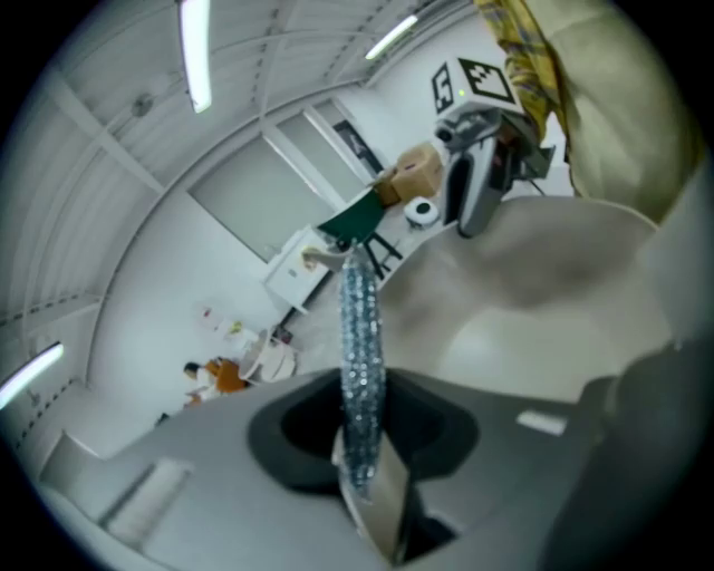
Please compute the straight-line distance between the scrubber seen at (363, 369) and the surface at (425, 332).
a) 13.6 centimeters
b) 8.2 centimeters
a) 13.6 centimeters
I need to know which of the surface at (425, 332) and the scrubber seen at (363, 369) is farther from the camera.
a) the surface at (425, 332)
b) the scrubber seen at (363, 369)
a) the surface at (425, 332)
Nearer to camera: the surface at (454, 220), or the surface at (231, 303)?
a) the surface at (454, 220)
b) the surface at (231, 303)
a) the surface at (454, 220)
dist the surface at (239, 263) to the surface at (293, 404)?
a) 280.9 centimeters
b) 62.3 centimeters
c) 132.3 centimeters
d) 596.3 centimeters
a) 280.9 centimeters
